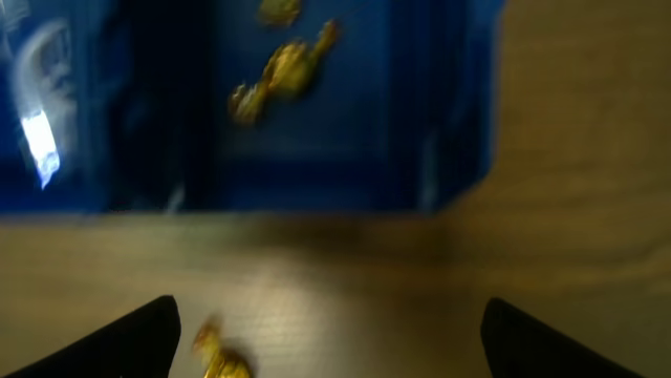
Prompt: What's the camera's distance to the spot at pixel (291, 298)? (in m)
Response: 0.173 meters or so.

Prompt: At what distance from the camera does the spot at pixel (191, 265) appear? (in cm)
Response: Maybe 16.6 centimeters.

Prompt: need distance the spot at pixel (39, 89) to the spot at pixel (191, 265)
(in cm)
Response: Around 9.2 centimeters.

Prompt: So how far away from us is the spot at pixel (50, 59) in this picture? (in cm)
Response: Close to 10.9 centimeters.

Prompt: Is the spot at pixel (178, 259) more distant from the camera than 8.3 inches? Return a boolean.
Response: False

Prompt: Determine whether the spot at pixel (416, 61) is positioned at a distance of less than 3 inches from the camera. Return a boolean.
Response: False

